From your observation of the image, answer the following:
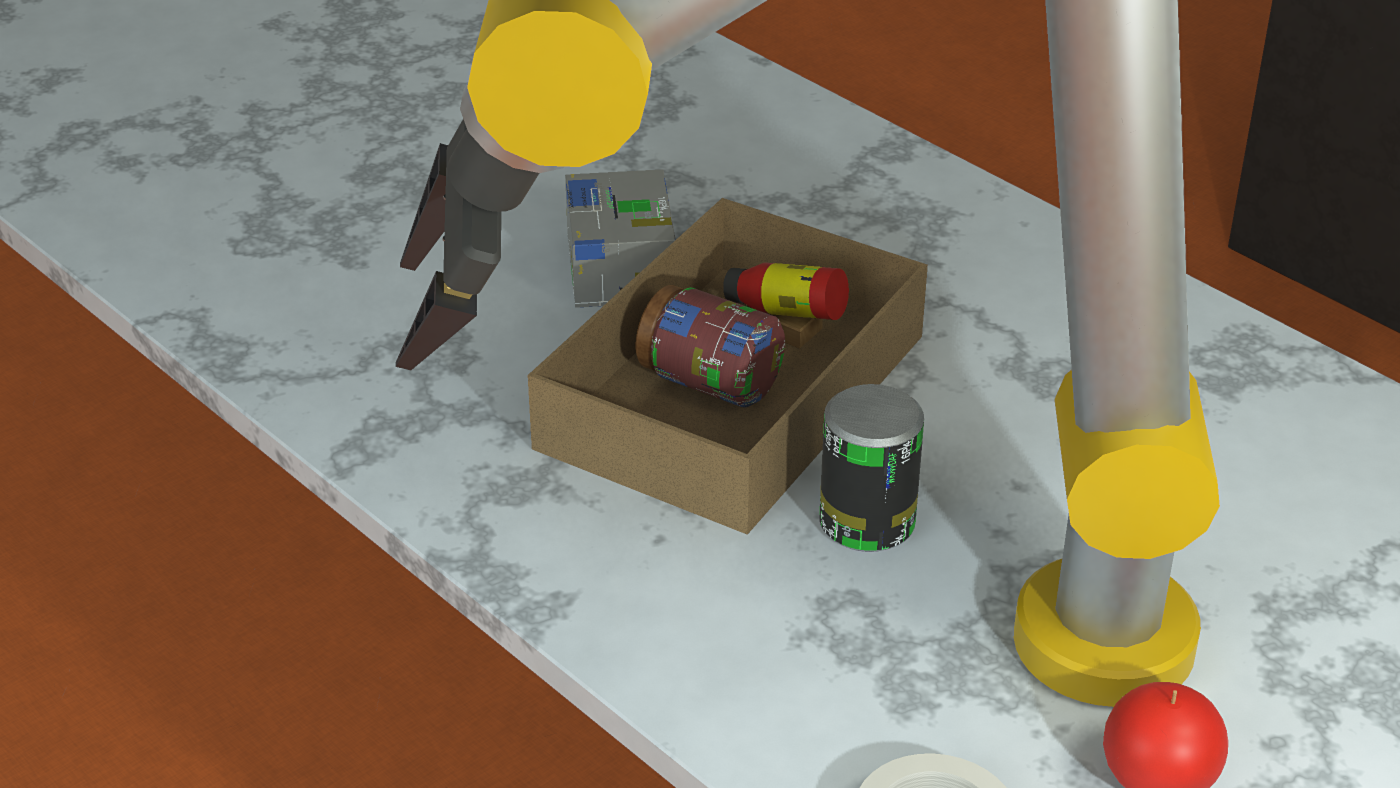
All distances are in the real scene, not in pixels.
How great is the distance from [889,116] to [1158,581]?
2141 millimetres

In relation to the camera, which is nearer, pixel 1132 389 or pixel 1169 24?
pixel 1169 24

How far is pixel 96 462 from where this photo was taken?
9.411 ft

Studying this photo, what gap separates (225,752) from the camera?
2.466 m

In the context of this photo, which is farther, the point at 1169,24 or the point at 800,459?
the point at 800,459

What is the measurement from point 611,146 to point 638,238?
0.663m

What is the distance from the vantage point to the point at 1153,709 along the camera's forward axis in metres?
1.440

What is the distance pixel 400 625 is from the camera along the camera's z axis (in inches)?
103.49

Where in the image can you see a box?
(614, 230)

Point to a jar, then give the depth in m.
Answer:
(710, 344), 1.766 m

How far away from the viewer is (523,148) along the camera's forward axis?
1.231 meters

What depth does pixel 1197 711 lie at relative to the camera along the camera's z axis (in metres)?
1.439

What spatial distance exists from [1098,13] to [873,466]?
0.468 metres

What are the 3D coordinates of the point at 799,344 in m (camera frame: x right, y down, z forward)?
(0.084, -0.042, 1.866)

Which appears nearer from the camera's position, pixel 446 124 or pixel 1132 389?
pixel 1132 389

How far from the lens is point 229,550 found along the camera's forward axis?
2734mm

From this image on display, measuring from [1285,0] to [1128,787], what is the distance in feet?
5.965

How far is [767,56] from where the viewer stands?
3728 millimetres

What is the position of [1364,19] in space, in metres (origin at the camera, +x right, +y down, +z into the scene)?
(0.883, -0.497, 2.922)
